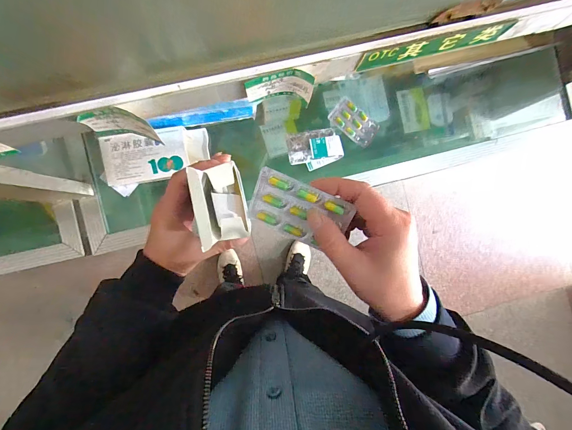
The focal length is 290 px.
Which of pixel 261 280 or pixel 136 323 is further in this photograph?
pixel 261 280

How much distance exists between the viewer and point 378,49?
9.40 inches

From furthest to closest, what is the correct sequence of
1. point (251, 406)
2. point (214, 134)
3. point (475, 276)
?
point (475, 276), point (214, 134), point (251, 406)

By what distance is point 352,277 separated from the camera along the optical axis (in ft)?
0.788

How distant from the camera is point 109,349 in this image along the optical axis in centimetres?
30.1

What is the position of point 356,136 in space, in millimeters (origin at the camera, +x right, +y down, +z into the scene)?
(133, -147, 545)

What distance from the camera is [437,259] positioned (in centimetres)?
145.3

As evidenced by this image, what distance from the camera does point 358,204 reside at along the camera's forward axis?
240mm

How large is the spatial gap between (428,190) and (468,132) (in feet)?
1.944

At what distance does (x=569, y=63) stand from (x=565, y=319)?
1.704m

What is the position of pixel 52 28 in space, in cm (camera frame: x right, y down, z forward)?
(-23.5, -18.7, 29.1)

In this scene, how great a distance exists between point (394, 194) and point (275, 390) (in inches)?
52.26

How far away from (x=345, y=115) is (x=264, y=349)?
1.420 feet

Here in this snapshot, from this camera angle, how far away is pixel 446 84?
773 mm

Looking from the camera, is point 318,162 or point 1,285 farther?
point 1,285

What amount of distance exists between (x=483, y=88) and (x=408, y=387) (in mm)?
797

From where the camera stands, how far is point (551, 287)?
1.610 metres

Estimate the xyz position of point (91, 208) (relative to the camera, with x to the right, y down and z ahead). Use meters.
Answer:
(-0.341, -0.011, 0.507)

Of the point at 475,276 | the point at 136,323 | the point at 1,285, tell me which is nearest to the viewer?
the point at 136,323

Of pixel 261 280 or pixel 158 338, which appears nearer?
pixel 158 338

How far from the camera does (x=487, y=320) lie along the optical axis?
61.99 inches

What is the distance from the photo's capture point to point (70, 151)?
50.0cm

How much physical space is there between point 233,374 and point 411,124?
0.746 meters
